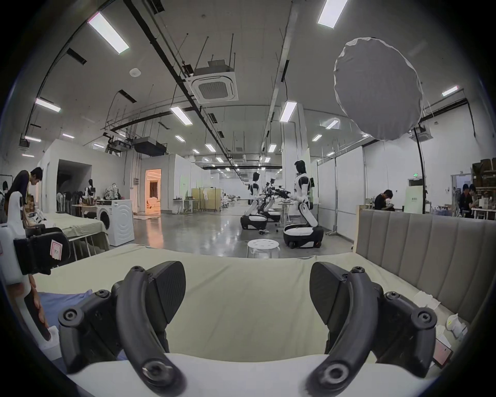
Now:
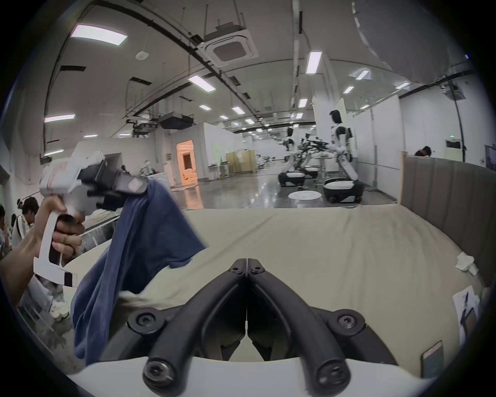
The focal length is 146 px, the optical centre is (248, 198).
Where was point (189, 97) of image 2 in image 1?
[167, 125]
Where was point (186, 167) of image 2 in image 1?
[151, 195]
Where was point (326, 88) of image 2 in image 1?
[296, 136]
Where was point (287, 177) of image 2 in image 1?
[249, 220]
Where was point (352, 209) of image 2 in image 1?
[307, 260]
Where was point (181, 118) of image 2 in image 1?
[155, 145]
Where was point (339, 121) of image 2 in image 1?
[303, 171]
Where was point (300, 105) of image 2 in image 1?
[269, 150]
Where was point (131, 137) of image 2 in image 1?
[104, 151]
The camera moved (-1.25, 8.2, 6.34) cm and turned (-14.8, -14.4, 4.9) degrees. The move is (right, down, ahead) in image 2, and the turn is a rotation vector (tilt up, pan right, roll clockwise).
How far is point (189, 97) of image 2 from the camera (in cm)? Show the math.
Match in image 1: (167, 125)
Lens distortion: too large to triangulate
Estimated depth ≈ 643.8 cm
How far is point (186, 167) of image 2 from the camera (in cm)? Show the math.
Match in image 1: (151, 195)
Lens distortion: too large to triangulate
Estimated depth ≈ 743.8 cm
